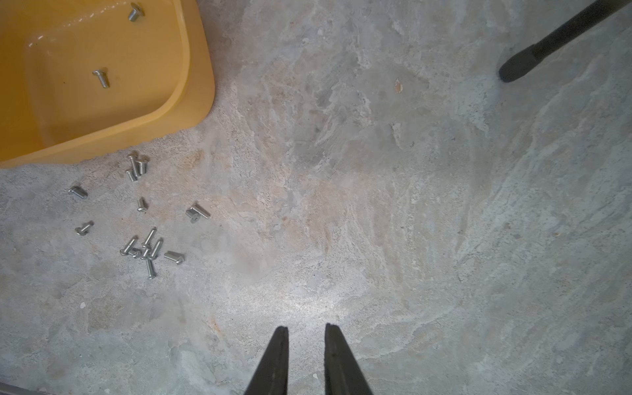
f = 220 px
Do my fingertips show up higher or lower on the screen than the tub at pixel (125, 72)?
lower

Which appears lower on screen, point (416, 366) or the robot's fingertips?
point (416, 366)

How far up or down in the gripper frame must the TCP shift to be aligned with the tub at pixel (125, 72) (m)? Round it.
up by 0.10 m

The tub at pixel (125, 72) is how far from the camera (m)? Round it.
0.25 m

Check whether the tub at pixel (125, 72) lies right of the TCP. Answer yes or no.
no

